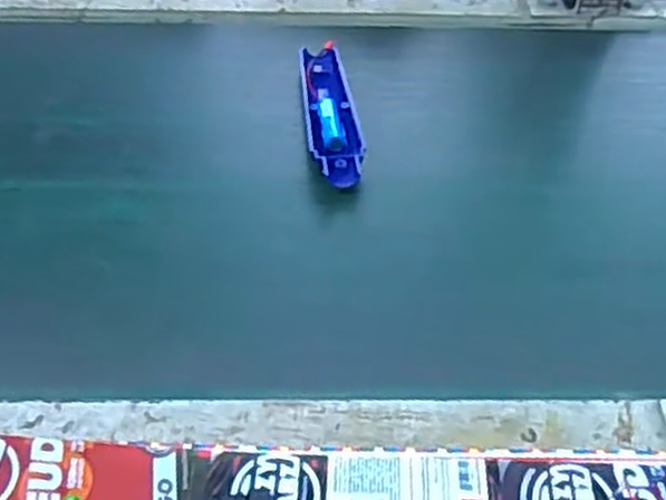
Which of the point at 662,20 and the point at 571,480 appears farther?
the point at 662,20

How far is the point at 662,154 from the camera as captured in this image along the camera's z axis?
2.055ft

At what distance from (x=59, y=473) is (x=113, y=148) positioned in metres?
0.282

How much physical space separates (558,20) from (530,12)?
2.7 centimetres

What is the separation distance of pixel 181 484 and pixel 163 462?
0.61 inches

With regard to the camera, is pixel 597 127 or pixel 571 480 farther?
pixel 597 127

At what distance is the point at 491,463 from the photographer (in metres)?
0.432

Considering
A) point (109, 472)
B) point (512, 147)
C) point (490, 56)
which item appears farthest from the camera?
point (490, 56)

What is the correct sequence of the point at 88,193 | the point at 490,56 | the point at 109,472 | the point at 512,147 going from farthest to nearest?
the point at 490,56
the point at 512,147
the point at 88,193
the point at 109,472

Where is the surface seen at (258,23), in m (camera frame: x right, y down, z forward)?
(-0.068, -0.206, 0.745)

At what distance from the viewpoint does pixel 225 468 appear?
1.414 ft

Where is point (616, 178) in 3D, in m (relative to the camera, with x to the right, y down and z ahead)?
(0.212, -0.054, 0.616)

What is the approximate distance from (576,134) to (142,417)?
402 mm

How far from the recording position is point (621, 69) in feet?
2.405

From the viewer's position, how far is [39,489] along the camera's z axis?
1.371 feet

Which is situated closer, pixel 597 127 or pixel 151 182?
pixel 151 182

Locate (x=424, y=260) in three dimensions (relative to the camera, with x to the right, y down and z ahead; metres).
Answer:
(0.067, 0.007, 0.608)

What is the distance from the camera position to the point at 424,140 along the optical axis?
0.644 meters

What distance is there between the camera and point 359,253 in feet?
1.983

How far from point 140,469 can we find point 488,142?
0.367m

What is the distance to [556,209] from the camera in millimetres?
608

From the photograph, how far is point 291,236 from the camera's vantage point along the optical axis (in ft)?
1.947

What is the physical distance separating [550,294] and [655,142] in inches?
6.19
